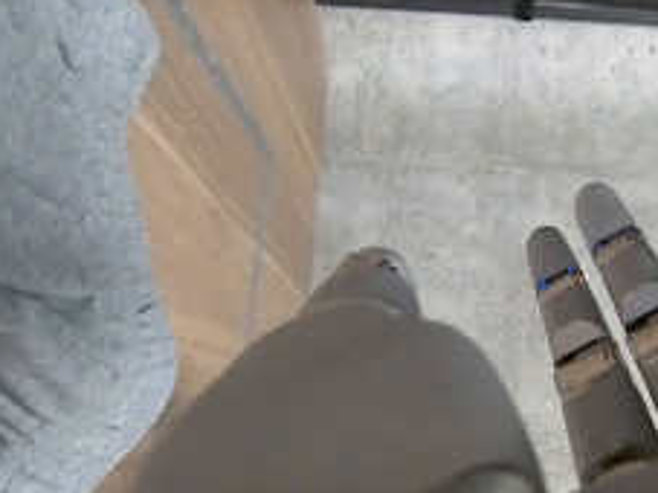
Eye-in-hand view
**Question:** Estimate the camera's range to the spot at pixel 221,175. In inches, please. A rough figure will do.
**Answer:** Looks like 23 inches.

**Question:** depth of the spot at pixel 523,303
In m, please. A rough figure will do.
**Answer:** 0.84 metres from the camera.

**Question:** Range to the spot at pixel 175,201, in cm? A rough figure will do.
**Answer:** Looks like 49 centimetres.

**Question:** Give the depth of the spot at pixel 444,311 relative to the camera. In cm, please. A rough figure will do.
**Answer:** It's about 86 centimetres away.

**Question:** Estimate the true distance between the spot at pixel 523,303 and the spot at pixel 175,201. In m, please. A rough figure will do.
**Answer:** About 0.51 metres, straight-line.

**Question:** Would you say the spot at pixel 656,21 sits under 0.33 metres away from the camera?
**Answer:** no

